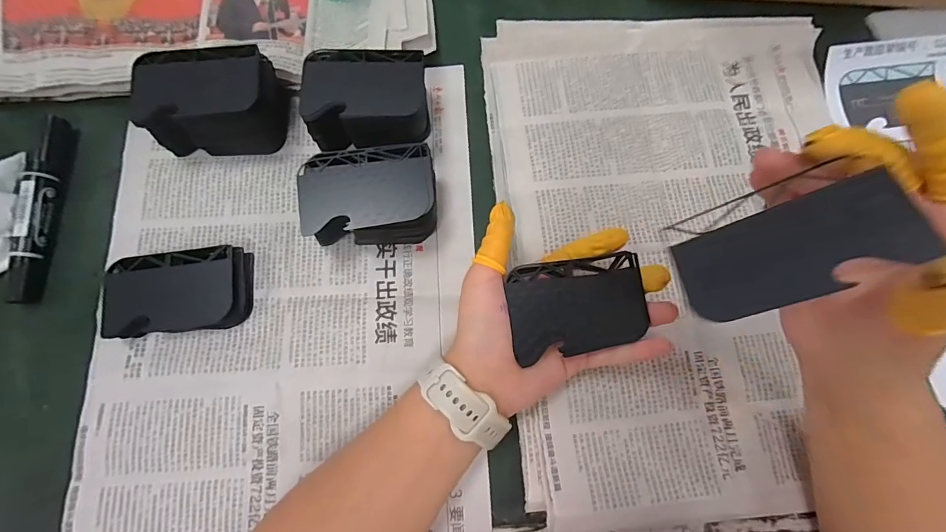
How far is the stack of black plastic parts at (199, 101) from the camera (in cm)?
30.4
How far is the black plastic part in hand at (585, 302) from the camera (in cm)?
25.8
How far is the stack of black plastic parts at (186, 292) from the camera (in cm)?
29.1
